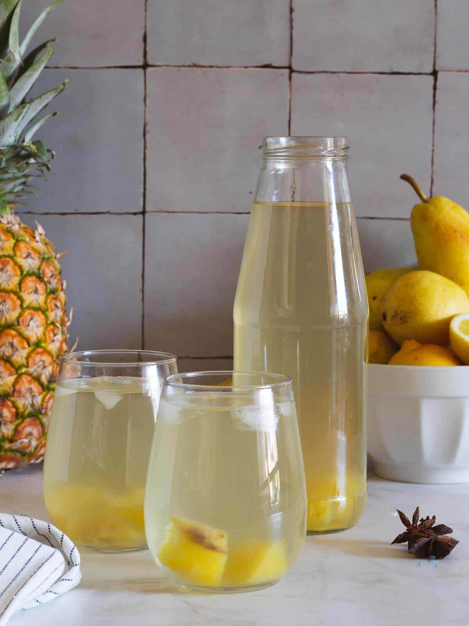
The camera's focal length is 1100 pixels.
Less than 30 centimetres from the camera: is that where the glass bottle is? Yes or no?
No

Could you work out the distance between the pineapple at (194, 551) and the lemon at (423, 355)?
Taking depth into account, the pineapple at (194, 551) and the lemon at (423, 355) are 29.3 centimetres apart.

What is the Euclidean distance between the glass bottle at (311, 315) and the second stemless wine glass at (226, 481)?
The glass bottle at (311, 315) and the second stemless wine glass at (226, 481) are 14.0 centimetres apart.

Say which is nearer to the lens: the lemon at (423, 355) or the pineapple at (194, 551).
Between the lemon at (423, 355) and the pineapple at (194, 551), the one closer to the camera is the pineapple.

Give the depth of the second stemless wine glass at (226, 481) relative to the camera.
In camera coordinates, the second stemless wine glass at (226, 481) has a depth of 55.2 centimetres.

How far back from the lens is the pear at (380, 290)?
The distance between the lens and the pear at (380, 290) is 88.5 centimetres.

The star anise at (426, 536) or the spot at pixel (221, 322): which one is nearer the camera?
Of the star anise at (426, 536) and the spot at pixel (221, 322), nearest the camera position is the star anise at (426, 536).

